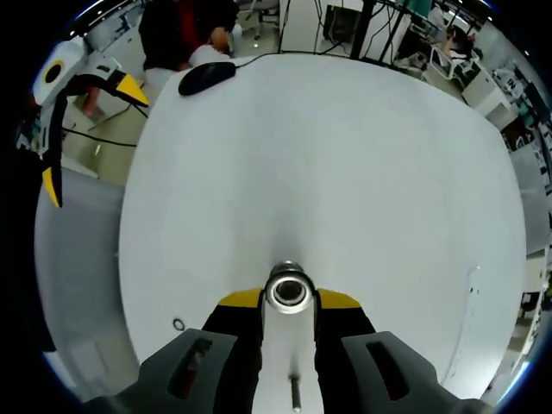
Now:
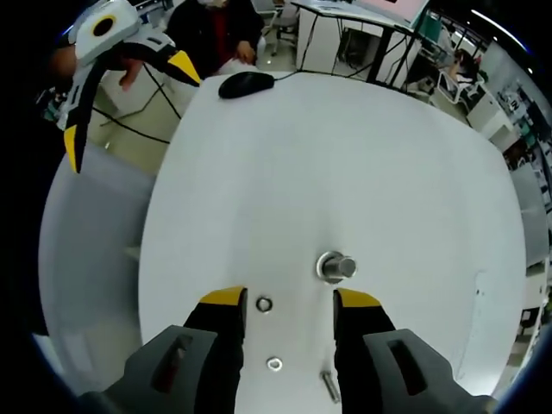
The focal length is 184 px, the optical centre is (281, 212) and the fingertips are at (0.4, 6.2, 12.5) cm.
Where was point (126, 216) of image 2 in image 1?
[103, 228]
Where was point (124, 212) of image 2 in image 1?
[101, 226]
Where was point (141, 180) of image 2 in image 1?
[112, 193]
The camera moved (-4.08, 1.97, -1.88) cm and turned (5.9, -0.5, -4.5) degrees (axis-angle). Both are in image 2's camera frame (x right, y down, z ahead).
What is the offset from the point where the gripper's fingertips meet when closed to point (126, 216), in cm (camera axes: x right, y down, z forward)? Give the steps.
Match in image 1: (103, 228)
Lens distortion: too large to triangulate
Depth by eye ≈ 20.3 cm
Right of the camera ≈ -23.5 cm
Down from the camera ≈ 0.7 cm
From the fingertips = (right, down, depth) - fingertips = (-23.5, 0.7, 20.3) - (0.4, 6.2, 12.5) = (-23.9, -5.5, 7.8) cm
Between the fingers? no
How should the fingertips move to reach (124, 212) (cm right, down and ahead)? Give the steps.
Match in image 1: (101, 226)
Lens distortion: too large to triangulate
Depth by eye ≈ 19.9 cm
Right of the camera ≈ -23.4 cm
Down from the camera ≈ 0.1 cm
From the fingertips = (right, down, depth) - fingertips = (-23.4, 0.1, 19.9) - (0.4, 6.2, 12.5) = (-23.8, -6.1, 7.4) cm
Between the fingers? no
